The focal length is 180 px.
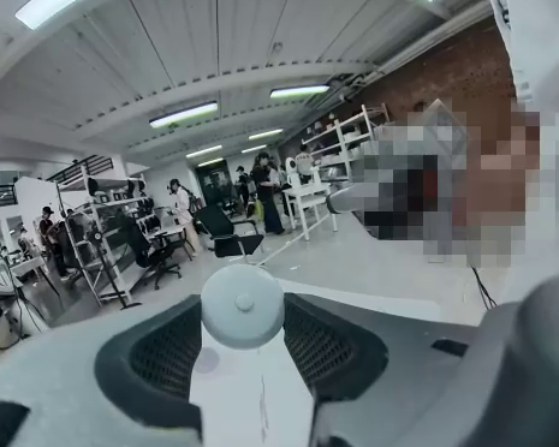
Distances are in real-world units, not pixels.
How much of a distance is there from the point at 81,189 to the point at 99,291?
169.5 centimetres

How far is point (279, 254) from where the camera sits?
9.025ft

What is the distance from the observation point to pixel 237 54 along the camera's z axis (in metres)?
1.845

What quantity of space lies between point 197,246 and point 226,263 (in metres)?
1.061

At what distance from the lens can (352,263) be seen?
6.856 ft

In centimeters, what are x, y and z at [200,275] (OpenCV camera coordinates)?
(-116.5, 81.5, 252.4)

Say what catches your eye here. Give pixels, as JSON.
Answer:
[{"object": "tape measure", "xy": [241, 307]}]

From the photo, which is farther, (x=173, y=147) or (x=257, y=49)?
(x=173, y=147)

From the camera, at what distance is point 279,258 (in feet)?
8.596

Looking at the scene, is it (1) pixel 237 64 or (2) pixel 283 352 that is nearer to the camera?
(2) pixel 283 352

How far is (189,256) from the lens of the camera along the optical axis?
3.176 m

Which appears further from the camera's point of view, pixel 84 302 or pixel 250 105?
pixel 250 105

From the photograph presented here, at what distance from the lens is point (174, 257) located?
3.409 metres

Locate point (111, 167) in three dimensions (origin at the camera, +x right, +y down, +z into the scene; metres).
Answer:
(-5.974, -1.964, 4.582)

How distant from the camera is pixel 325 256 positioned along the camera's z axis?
2.399 m

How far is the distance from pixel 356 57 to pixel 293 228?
3615 mm

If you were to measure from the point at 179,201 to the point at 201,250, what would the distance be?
1.157 metres

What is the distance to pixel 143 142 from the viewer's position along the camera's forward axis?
11.458 ft
